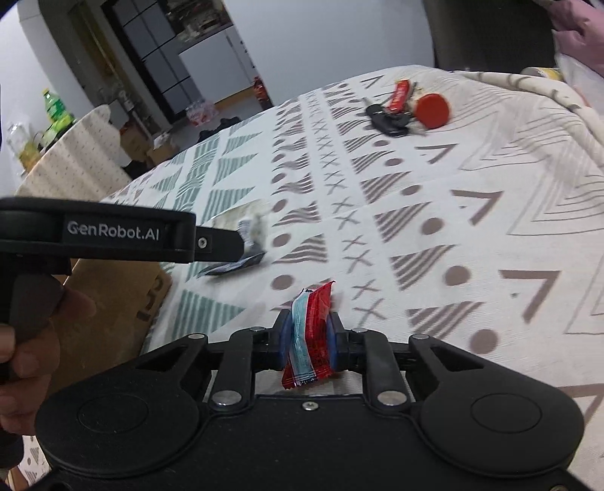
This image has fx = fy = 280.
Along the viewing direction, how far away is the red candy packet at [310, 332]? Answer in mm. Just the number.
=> 125
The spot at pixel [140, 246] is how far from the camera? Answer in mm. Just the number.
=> 91
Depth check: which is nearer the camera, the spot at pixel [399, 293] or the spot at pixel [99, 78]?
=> spot at pixel [399, 293]
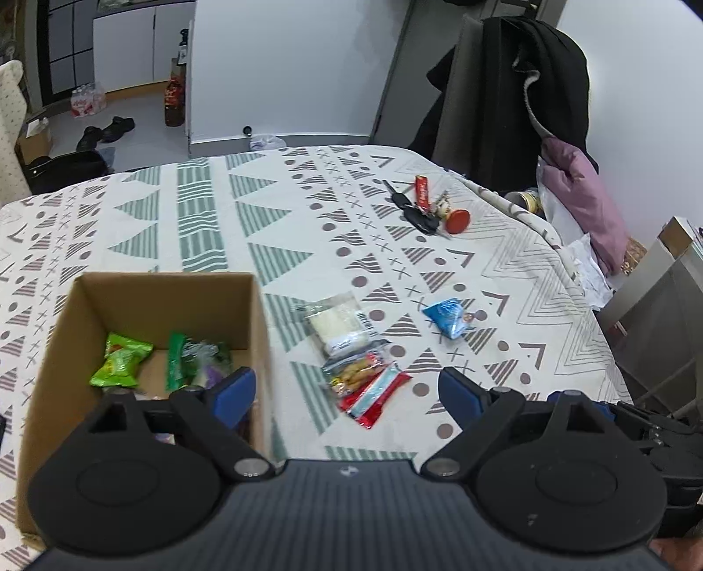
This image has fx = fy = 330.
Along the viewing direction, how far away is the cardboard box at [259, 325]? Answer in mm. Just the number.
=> 215
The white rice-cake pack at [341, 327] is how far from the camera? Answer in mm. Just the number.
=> 306
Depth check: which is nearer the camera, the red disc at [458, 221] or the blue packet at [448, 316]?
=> blue packet
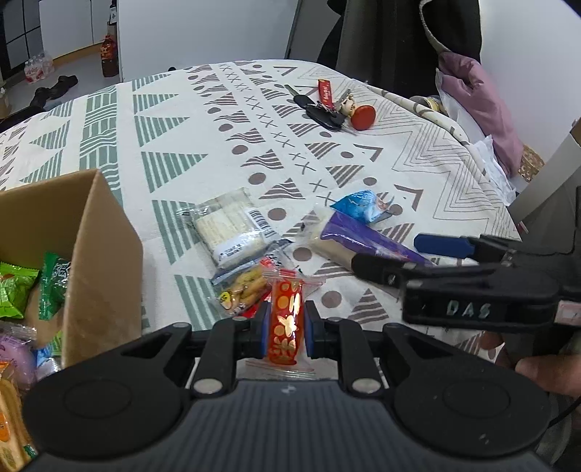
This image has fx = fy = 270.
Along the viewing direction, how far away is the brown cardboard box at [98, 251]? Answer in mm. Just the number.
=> 109
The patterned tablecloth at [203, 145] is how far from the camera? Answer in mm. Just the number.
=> 289
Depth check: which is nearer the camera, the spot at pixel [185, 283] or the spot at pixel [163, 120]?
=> spot at pixel [185, 283]
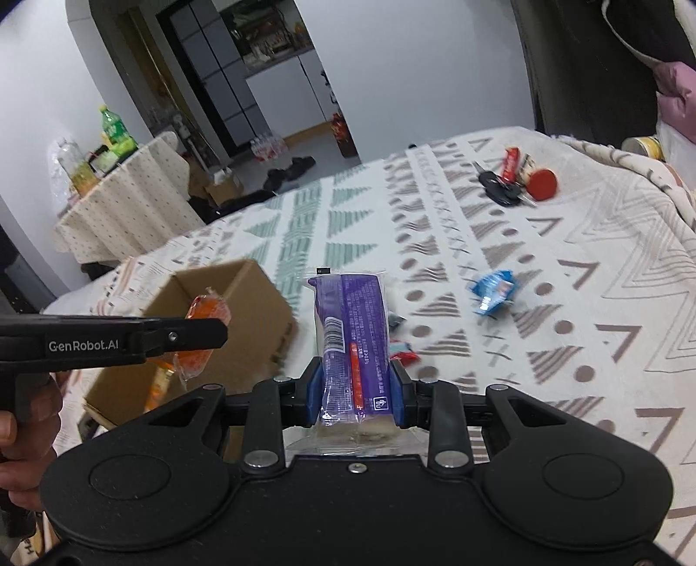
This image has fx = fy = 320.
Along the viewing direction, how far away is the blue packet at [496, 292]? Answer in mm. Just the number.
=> 264
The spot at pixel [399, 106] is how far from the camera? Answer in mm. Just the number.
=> 1340
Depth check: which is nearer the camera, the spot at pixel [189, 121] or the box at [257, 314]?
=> box at [257, 314]
